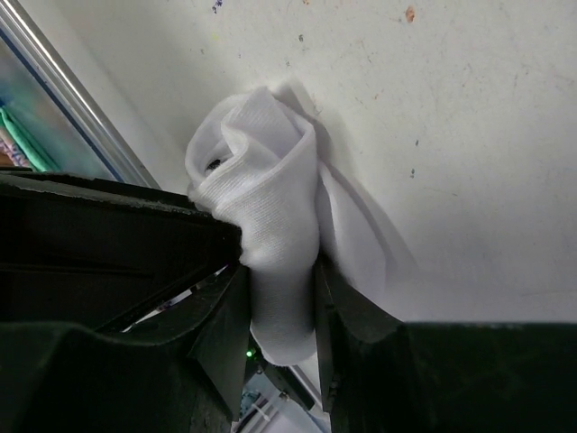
The side-to-side move that centers the gripper on the white fabric located at (271, 188) is 2 mm to the left.
